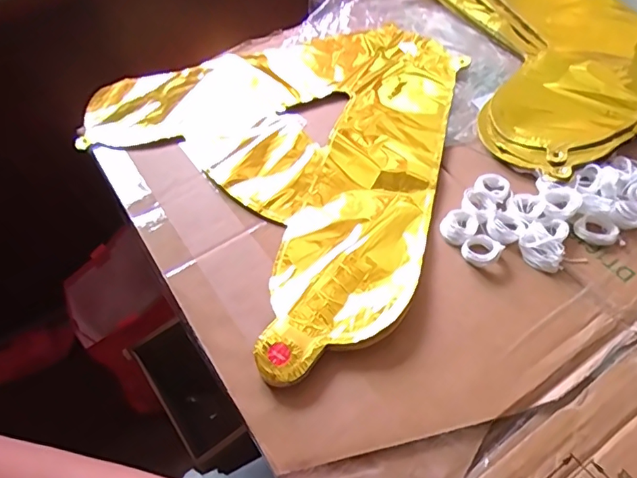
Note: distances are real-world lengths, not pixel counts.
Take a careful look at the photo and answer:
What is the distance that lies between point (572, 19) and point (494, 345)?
1.544 feet

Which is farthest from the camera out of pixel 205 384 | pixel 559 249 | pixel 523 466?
pixel 205 384

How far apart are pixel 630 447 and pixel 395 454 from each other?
0.139 m

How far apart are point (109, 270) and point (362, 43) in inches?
25.73

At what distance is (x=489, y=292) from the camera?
38.1 centimetres

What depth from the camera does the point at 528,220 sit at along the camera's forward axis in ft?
1.346

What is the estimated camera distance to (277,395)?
13.67 inches

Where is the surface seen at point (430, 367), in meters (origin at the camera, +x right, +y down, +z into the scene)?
(0.075, 0.087, 0.348)

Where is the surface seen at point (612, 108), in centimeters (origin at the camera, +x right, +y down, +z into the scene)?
(27.2, -12.0, 47.6)

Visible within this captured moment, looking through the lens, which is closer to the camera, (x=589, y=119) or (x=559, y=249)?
(x=559, y=249)

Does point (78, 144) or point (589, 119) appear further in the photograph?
point (78, 144)

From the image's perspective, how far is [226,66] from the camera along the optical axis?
0.591 meters

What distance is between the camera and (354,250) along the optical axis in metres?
0.408

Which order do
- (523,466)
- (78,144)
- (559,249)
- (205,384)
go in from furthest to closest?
(205,384) → (78,144) → (559,249) → (523,466)

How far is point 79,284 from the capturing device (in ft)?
3.080

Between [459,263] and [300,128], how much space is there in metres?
0.226

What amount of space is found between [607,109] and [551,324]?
236mm

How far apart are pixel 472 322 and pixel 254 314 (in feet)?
0.516

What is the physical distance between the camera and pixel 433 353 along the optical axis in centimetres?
35.4

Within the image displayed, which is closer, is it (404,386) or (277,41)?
(404,386)

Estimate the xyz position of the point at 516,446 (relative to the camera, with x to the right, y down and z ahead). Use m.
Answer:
(0.122, 0.127, 0.318)

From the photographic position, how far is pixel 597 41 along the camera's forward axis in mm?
621

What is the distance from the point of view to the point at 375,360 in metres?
0.358
